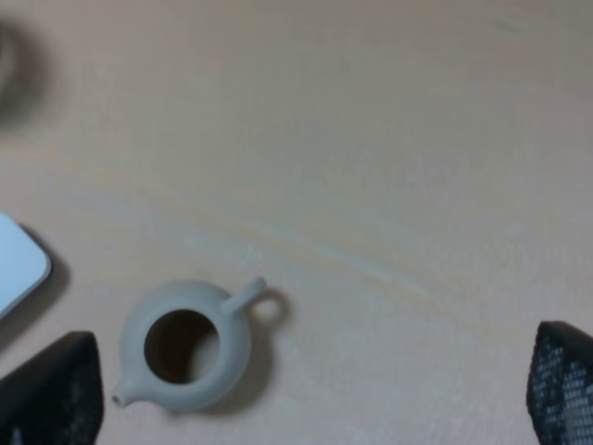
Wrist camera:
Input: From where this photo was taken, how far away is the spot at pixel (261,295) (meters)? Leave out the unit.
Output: 0.43
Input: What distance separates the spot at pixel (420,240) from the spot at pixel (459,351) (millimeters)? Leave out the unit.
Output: 92
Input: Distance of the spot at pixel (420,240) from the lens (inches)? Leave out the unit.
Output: 18
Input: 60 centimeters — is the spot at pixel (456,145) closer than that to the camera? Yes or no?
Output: Yes.
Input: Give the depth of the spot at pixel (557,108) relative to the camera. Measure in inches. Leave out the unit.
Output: 19
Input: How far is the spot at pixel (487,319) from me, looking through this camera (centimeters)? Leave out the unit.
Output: 45
